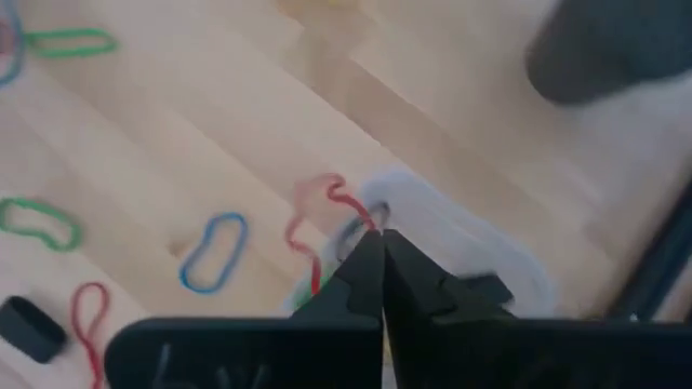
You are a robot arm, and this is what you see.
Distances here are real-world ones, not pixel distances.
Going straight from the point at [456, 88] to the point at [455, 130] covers 41 millimeters.
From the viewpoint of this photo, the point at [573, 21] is 243 millimeters away.
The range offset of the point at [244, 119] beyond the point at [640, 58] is 77 millimeters.
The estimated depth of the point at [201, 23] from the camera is 330 millimeters.
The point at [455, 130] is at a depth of 316 millimeters.
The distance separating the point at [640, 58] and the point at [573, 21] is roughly 51 millimeters.
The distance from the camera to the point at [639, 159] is 315 millimeters.
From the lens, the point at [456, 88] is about 324 millimeters away.
